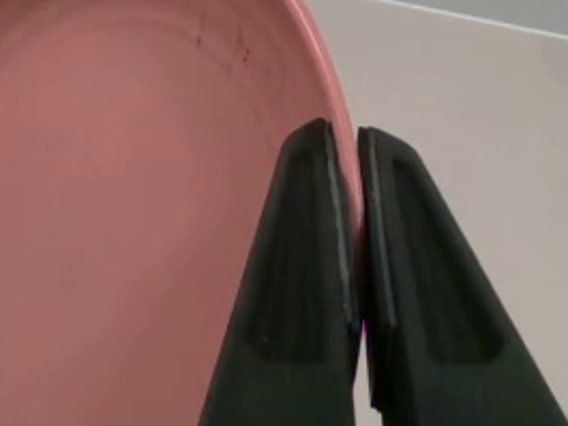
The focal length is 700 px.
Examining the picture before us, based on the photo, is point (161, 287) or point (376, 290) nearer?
point (376, 290)

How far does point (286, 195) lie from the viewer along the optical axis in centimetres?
10.0

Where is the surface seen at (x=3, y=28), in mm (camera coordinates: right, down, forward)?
(-73, -48, 179)

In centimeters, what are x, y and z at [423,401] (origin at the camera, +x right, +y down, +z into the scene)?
(1.5, 2.0, 7.5)

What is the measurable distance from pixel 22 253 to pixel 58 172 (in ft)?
0.075

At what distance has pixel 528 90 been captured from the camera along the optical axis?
2.395ft

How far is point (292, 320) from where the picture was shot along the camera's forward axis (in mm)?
83

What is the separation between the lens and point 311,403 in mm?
75

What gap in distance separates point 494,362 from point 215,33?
96 millimetres

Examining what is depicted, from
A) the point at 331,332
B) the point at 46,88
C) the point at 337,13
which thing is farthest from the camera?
the point at 337,13

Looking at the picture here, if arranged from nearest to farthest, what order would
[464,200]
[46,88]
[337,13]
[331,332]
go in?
[331,332]
[46,88]
[464,200]
[337,13]

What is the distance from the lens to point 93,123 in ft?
0.550

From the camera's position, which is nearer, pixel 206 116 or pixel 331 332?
pixel 331 332

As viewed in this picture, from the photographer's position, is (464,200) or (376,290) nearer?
(376,290)

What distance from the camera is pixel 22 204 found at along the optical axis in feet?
0.584

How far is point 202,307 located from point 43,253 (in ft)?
0.167

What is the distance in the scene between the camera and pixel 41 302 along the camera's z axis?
6.76 inches

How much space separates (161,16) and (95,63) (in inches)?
0.90

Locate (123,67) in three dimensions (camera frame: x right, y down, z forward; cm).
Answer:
(-3.8, -3.5, 16.3)

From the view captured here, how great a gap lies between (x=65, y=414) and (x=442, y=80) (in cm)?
64.9

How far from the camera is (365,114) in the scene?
26.89 inches

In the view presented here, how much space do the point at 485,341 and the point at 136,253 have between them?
0.313 ft

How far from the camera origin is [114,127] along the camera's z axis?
6.46 inches
